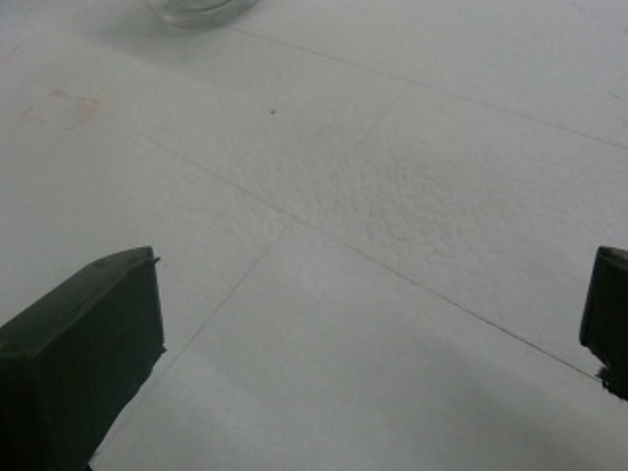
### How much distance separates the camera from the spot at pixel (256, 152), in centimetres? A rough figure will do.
20

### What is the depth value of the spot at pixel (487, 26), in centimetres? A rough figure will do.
22

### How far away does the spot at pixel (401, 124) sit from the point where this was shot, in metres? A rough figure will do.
0.19

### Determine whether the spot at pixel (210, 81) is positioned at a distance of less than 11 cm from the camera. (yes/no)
No

